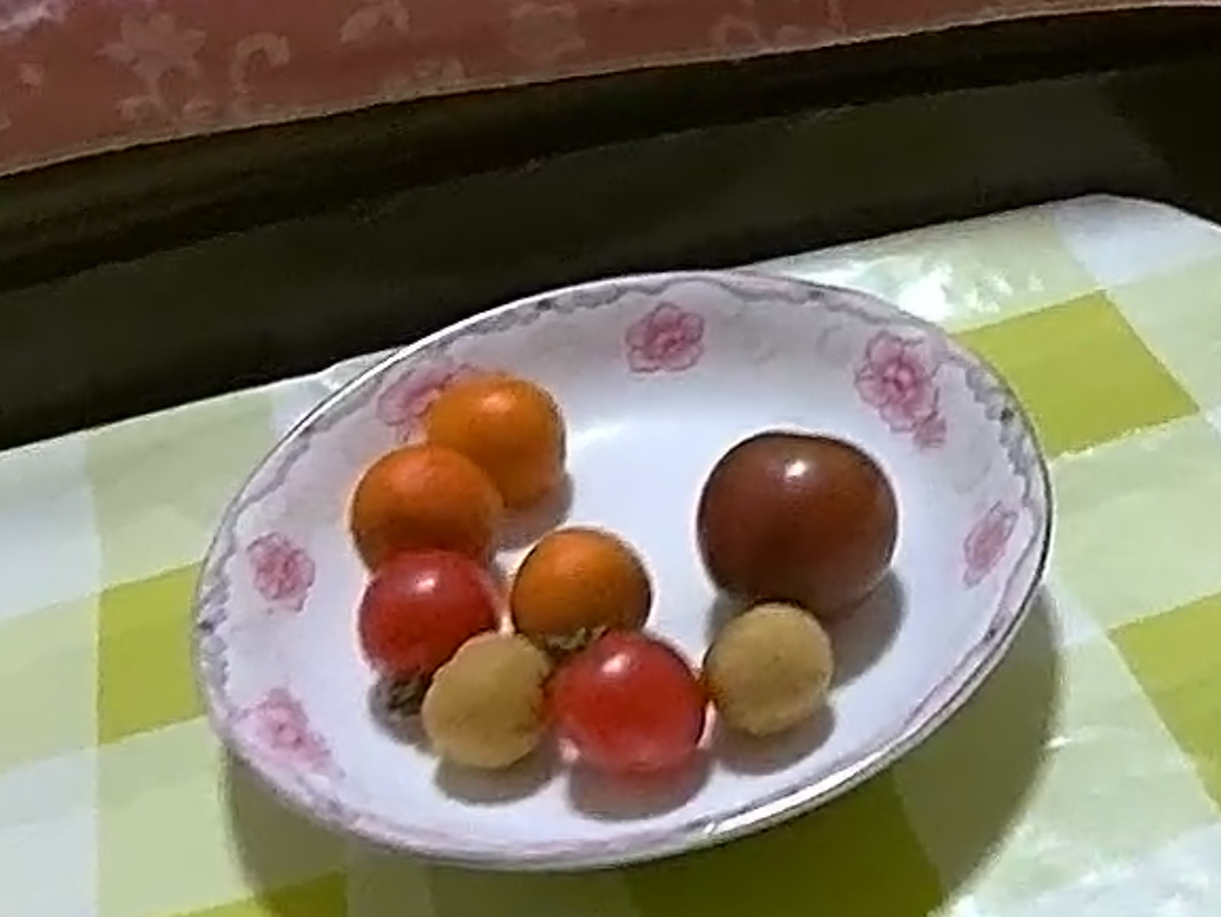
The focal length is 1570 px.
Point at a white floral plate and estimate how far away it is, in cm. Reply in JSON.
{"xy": [658, 370], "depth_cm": 38.5}
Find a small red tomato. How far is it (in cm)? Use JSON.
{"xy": [634, 702], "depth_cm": 28.9}
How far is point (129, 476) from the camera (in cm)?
40.2
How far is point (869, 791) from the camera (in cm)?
30.4
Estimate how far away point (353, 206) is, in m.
0.404
